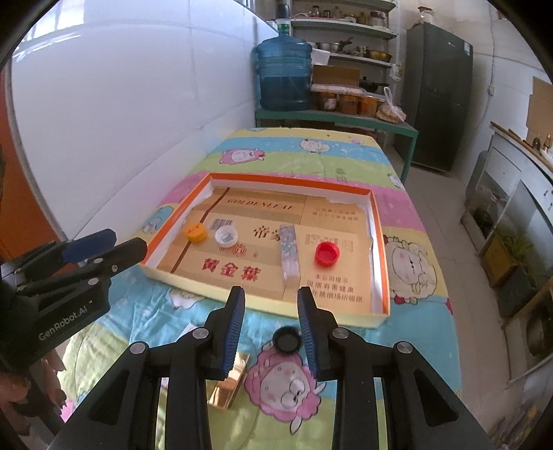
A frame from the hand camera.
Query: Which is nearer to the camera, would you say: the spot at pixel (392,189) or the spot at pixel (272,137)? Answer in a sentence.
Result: Between the spot at pixel (392,189) and the spot at pixel (272,137), the one more in the foreground is the spot at pixel (392,189).
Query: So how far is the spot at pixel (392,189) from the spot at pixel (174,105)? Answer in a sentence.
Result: The estimated distance from the spot at pixel (174,105) to the spot at pixel (392,189) is 20.1 inches.
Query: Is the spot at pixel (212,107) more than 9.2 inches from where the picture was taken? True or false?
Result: true
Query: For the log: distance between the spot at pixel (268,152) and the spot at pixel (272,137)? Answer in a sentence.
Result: A straight line from the spot at pixel (268,152) to the spot at pixel (272,137) would be 5.3 inches long.
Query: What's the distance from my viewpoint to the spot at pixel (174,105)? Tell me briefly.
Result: The spot at pixel (174,105) sits 14.7 inches from the camera.
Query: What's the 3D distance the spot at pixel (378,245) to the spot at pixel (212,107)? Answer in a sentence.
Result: A string stretched from the spot at pixel (378,245) to the spot at pixel (212,107) would measure 22.8 inches.
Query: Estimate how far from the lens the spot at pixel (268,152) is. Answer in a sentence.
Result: The scene depth at the spot at pixel (268,152) is 20.7 inches.
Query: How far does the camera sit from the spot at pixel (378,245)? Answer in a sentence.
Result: The picture puts the spot at pixel (378,245) at a depth of 10.0 inches.
